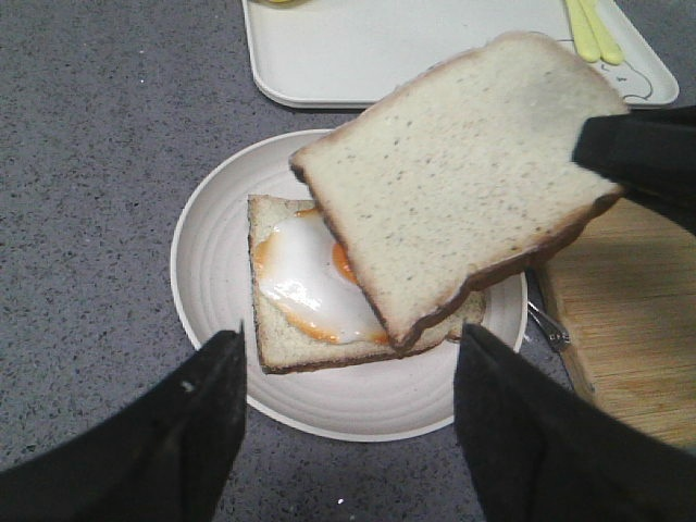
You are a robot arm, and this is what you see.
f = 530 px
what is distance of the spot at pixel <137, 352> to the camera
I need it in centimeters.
Estimated at 27.3 cm.
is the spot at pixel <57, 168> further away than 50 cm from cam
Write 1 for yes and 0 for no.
0
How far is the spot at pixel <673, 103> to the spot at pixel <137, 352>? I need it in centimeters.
About 48.9 cm apart.
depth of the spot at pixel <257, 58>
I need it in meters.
The spot at pixel <257, 58> sits about 0.407 m away.
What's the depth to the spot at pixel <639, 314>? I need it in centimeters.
Somewhere near 32.5 cm.
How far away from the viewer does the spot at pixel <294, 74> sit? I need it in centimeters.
Estimated at 41.7 cm.
